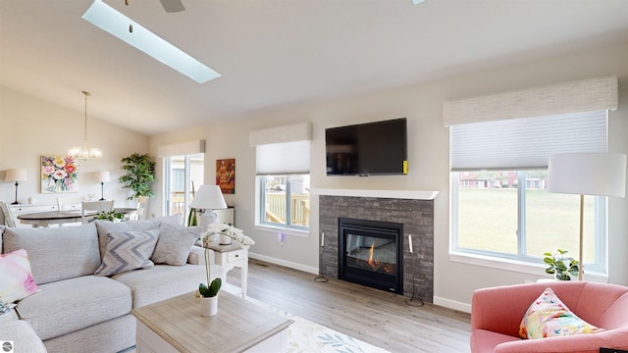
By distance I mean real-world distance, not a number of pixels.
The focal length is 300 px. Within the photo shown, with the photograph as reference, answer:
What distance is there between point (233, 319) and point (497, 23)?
285cm

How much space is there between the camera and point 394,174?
11.3 feet

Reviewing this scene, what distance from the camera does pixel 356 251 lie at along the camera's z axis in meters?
3.89

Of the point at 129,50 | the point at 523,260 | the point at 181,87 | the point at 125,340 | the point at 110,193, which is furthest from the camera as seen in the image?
the point at 110,193

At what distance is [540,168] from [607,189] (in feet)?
3.04

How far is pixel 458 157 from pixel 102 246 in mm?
3593

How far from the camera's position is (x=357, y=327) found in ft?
8.84

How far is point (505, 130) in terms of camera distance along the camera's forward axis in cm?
291

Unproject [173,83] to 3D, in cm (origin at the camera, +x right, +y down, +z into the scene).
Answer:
(-202, -133, 430)

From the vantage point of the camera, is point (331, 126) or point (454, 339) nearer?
point (454, 339)

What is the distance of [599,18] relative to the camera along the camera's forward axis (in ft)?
7.07

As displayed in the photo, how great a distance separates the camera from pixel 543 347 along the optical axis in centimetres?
128

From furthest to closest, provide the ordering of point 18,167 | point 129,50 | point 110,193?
point 110,193
point 18,167
point 129,50

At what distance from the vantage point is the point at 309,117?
14.2 ft

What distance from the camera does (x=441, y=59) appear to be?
9.42 feet

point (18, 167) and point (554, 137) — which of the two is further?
point (18, 167)

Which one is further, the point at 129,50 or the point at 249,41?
the point at 129,50

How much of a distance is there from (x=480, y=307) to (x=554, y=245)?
4.94 ft

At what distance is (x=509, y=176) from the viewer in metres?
3.00

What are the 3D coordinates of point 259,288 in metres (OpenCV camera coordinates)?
(-0.67, 1.38, 3.68)

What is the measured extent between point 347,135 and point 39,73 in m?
5.01

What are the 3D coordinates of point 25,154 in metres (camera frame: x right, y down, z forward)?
(-5.66, -0.43, 5.88)

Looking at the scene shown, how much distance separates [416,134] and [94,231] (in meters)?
3.38
